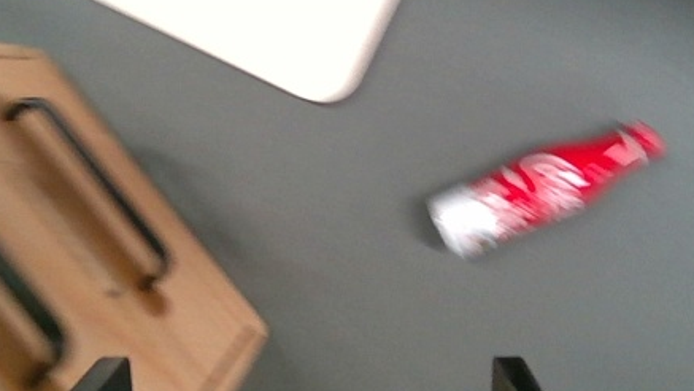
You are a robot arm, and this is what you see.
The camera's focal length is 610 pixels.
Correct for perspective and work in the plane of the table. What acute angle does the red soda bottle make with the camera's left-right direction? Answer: 24°.
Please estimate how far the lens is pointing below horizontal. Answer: 78°.
